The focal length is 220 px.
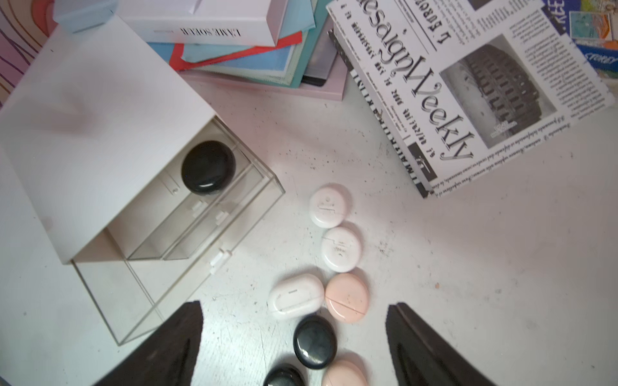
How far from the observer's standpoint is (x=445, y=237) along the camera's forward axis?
0.263 metres

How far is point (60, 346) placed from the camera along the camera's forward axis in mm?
291

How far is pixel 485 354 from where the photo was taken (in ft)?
0.756

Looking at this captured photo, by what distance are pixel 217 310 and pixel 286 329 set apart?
9.1cm

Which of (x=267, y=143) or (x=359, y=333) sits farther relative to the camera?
(x=267, y=143)

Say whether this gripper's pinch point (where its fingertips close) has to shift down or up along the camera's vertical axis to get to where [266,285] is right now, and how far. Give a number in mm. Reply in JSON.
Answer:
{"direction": "down", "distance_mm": 60}

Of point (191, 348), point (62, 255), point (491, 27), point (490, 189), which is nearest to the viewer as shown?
point (191, 348)

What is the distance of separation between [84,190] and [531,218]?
45.7 centimetres

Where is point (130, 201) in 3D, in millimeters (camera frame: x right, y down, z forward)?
(-131, 6, 168)

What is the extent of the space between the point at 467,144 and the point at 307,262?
222 millimetres

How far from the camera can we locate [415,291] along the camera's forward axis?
25.4 centimetres

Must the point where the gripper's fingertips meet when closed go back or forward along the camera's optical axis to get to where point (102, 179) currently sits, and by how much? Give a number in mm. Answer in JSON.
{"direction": "forward", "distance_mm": 79}

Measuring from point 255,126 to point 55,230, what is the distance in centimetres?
24.1

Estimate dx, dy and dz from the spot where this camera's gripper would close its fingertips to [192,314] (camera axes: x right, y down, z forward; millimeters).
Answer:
(-43, -5, -8)

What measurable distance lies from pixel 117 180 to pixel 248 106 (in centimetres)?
21.9

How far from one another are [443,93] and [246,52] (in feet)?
0.891

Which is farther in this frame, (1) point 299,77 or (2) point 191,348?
(1) point 299,77

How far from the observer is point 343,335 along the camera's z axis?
253 millimetres

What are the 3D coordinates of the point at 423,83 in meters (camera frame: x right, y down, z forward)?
(0.142, -0.116, 0.248)

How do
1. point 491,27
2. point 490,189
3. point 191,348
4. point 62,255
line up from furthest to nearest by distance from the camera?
1. point 490,189
2. point 491,27
3. point 62,255
4. point 191,348

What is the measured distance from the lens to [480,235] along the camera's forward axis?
0.850 ft

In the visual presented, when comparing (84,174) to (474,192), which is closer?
(84,174)

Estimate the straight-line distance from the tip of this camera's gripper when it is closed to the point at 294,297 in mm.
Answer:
164

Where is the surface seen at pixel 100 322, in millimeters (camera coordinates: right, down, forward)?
(-268, 165, 292)

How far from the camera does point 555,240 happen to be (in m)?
0.248

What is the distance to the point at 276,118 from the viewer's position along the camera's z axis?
0.333m

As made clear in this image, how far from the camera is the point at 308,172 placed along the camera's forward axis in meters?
0.306
